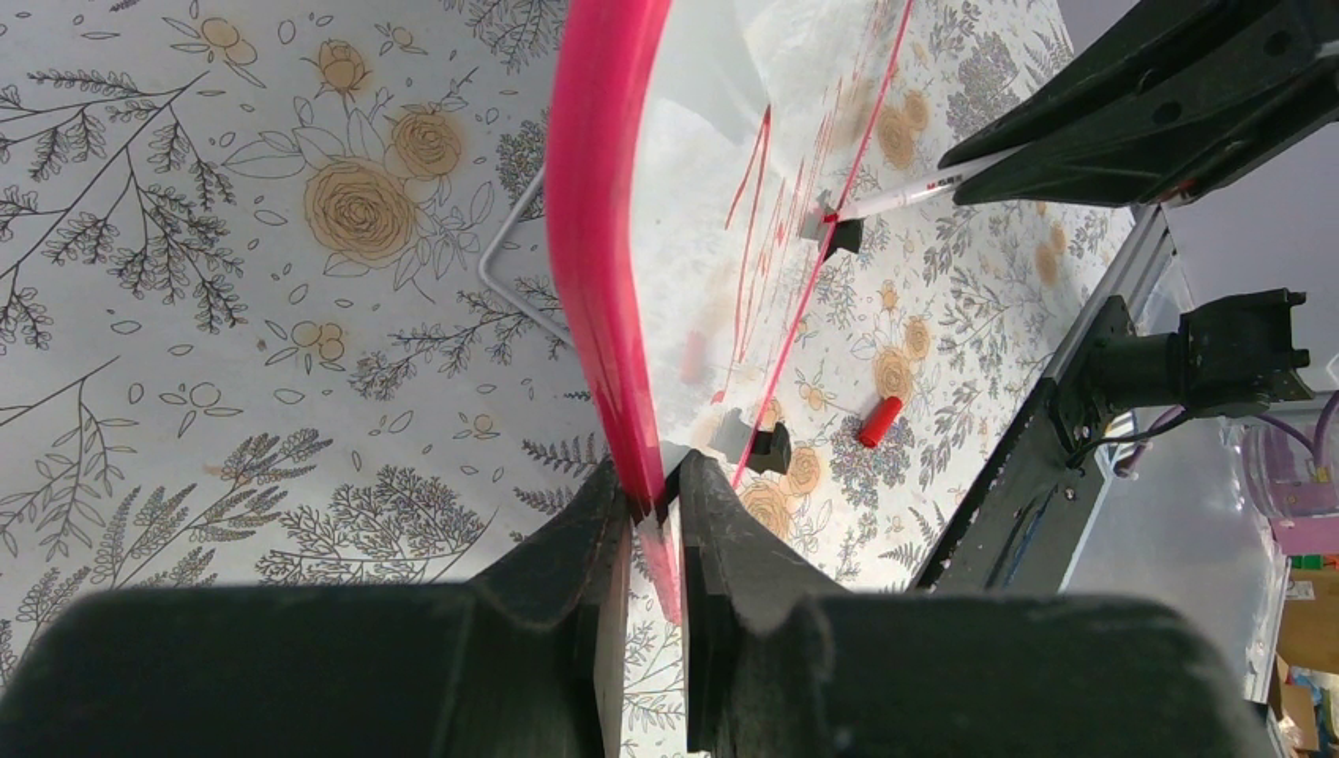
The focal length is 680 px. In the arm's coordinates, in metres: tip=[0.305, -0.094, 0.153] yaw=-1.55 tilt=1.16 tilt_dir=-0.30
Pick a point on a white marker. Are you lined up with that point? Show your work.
White marker: at (941, 182)
Where the gripper would land if it went straight down: (454, 489)
Gap right in the picture ≈ 0.161 m
Gap up in the picture ≈ 0.129 m
Picture right, in the arm's axes = (cos(yaw), sin(yaw)) = (cos(-1.55), sin(-1.55)) = (0.021, -1.000)
Picture up, in the arm's axes = (-sin(yaw), cos(yaw)) = (1.000, 0.021)
Move = gap right × picture right + gap up × picture up = 0.161 × (0.021, -1.000) + 0.129 × (1.000, 0.021) = (0.132, -0.158) m
New position = tip + move = (0.305, -0.094) + (0.132, -0.158) = (0.437, -0.252) m
Length of the move = √(0.132² + (-0.158)²) = 0.206 m
Lined up (within 0.02 m)? 0.206 ≥ 0.02, so no
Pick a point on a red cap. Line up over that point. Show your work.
Red cap: at (880, 419)
Where the gripper would land if it went straight down: (454, 489)
Gap right in the picture ≈ 0.258 m
Gap up in the picture ≈ 0.048 m
Picture right, in the arm's axes = (cos(yaw), sin(yaw)) = (cos(-1.55), sin(-1.55)) = (0.021, -1.000)
Picture up, in the arm's axes = (-sin(yaw), cos(yaw)) = (1.000, 0.021)
Move = gap right × picture right + gap up × picture up = 0.258 × (0.021, -1.000) + 0.048 × (1.000, 0.021) = (0.053, -0.257) m
New position = tip + move = (0.305, -0.094) + (0.053, -0.257) = (0.358, -0.351) m
Length of the move = √(0.053² + (-0.257)²) = 0.262 m
Already lined up (within 0.02 m)? 0.262 ≥ 0.02, so no
